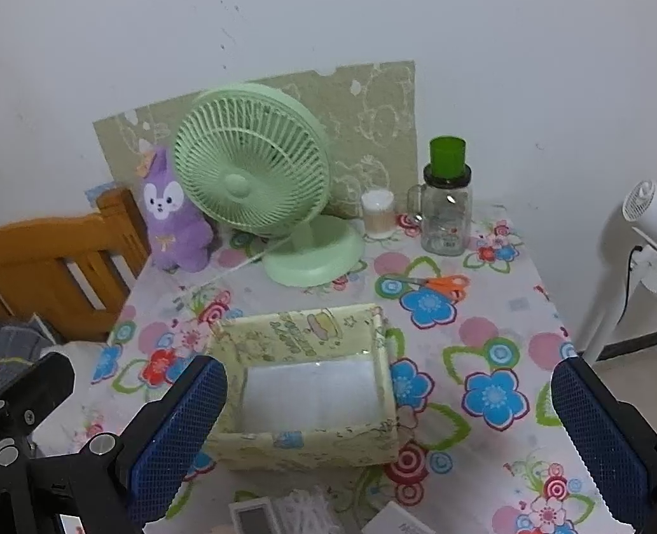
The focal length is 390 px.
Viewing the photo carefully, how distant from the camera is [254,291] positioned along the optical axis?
0.628 m

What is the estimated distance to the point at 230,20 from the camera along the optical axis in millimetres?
510

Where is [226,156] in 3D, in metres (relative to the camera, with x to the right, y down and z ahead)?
(-0.119, -0.125, 0.427)

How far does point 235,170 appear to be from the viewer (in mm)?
438

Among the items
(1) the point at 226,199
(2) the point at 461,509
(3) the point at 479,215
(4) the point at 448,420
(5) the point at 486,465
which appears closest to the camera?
(2) the point at 461,509

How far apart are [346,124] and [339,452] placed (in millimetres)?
501

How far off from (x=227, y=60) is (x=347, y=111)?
219mm

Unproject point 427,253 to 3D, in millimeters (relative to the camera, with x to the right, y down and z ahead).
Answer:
(161, -22, 624)

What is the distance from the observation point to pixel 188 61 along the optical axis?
55.3 cm

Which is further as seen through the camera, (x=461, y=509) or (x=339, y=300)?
(x=339, y=300)

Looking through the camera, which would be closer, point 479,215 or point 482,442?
point 482,442

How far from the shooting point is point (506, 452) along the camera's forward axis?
35.7cm

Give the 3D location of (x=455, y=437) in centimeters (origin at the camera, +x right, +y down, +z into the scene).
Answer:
(13.4, 19.1, 38.7)

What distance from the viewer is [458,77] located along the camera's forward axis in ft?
1.826

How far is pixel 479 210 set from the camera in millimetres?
687

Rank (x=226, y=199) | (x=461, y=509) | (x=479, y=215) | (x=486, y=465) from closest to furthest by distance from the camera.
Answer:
(x=461, y=509)
(x=486, y=465)
(x=226, y=199)
(x=479, y=215)

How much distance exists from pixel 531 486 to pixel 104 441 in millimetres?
403

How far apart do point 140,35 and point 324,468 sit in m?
0.687

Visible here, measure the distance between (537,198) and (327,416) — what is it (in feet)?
1.917

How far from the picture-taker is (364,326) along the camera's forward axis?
1.462 feet

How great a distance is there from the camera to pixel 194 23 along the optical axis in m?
0.511

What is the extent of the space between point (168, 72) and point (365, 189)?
0.415 m
